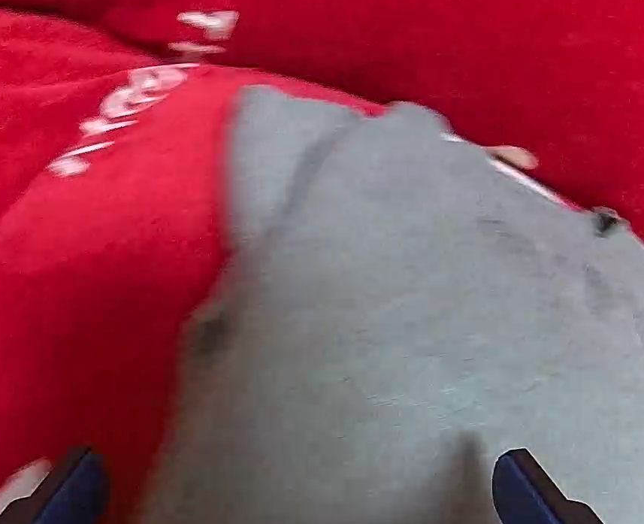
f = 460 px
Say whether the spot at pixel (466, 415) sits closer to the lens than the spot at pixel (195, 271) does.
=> yep
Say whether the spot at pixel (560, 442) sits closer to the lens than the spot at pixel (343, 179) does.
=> yep
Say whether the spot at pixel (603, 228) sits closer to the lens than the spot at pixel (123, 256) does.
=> nope
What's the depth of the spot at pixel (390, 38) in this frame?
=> The spot at pixel (390, 38) sits about 28.3cm away.
